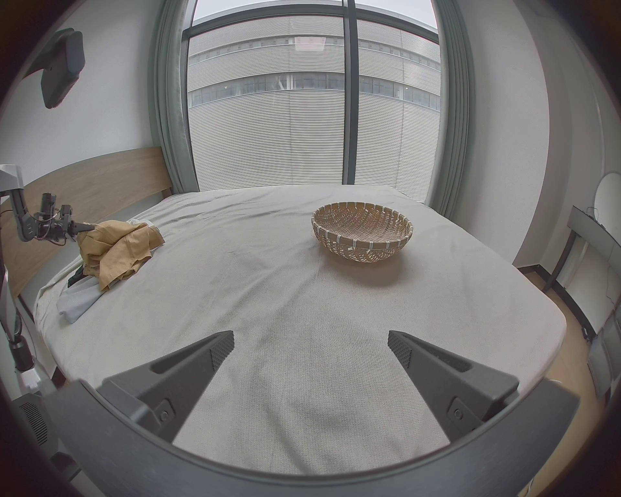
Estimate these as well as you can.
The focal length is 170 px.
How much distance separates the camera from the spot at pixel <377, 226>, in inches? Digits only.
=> 20.8
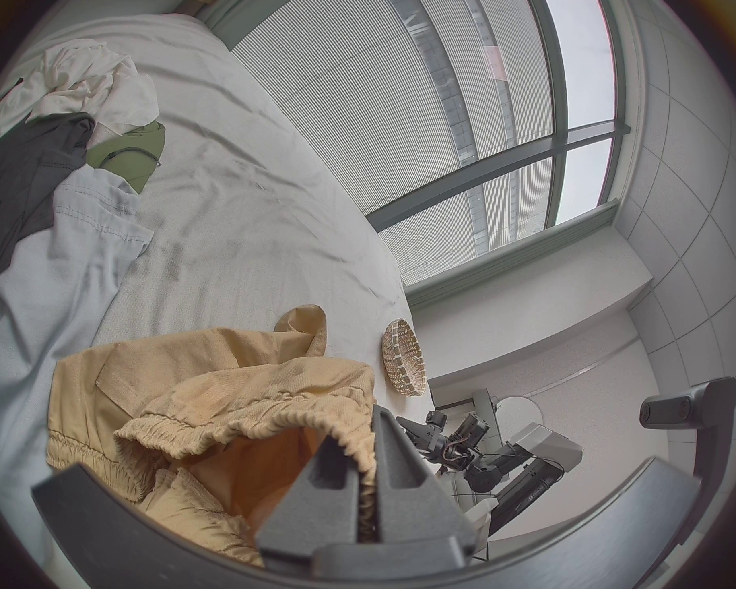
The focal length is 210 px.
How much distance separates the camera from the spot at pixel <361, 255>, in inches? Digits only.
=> 35.4
